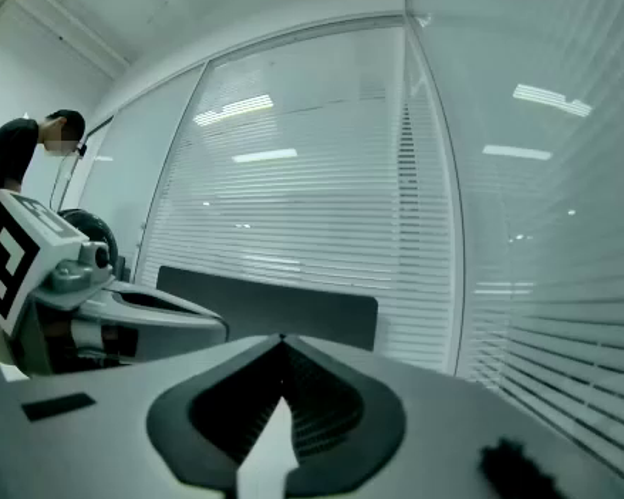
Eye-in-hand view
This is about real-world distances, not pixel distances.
Straight-line distance, point <121, 137> to point <465, 103>: 82.0 inches.
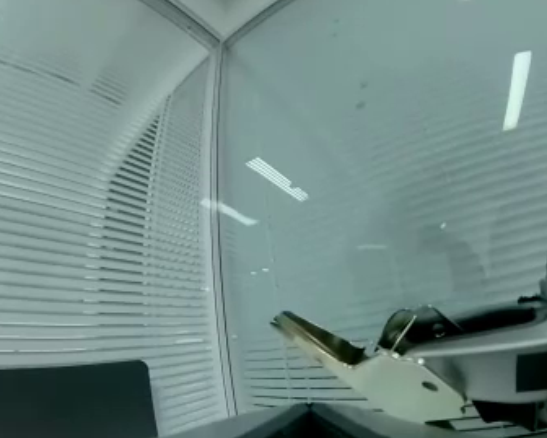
Straight-line distance, point <399, 119> to point <357, 329>: 17.1 inches.
